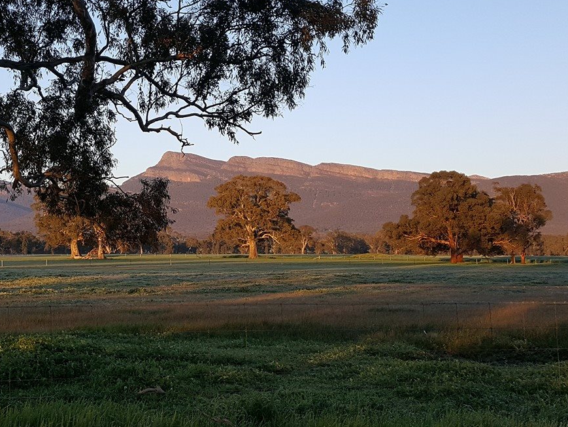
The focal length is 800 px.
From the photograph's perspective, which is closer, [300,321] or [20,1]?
[20,1]

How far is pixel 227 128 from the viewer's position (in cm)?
1696

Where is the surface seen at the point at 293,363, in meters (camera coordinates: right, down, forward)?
(0.16, 3.11, 17.17)

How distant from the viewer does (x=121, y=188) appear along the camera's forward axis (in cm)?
1678

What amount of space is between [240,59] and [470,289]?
29.5 meters

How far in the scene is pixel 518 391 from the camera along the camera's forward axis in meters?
14.3

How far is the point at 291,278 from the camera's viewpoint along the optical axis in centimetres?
5785

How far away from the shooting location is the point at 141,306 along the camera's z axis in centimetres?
3167

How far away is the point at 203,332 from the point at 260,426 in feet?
45.3

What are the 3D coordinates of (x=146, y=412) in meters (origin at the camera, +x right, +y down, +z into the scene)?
(-1.74, 2.49, 10.14)

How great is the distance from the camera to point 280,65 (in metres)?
16.6

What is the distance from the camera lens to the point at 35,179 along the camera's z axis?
16131 mm

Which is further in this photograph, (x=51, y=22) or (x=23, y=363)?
(x=51, y=22)

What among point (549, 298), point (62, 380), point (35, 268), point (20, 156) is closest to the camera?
point (62, 380)

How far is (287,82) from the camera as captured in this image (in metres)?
16.7

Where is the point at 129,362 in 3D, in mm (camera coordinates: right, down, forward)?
(-2937, 2805, 15144)

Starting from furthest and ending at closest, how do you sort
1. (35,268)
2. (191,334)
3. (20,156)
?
1. (35,268)
2. (191,334)
3. (20,156)

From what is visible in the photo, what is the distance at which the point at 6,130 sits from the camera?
49.2 feet

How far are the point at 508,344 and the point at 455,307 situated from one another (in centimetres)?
1015

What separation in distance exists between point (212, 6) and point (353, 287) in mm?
30869

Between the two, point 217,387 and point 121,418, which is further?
point 217,387

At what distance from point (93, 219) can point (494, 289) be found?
30.4 meters

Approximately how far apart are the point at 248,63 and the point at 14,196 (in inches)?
218
